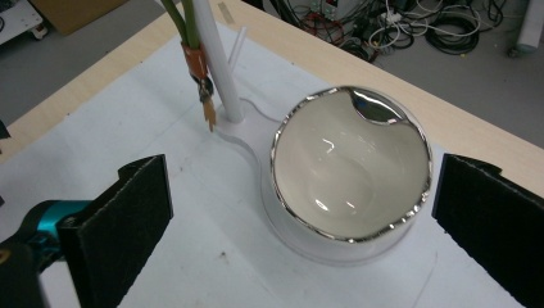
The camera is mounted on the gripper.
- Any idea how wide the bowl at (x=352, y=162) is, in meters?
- approximately 0.121 m
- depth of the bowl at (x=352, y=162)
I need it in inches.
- approximately 11.7 in
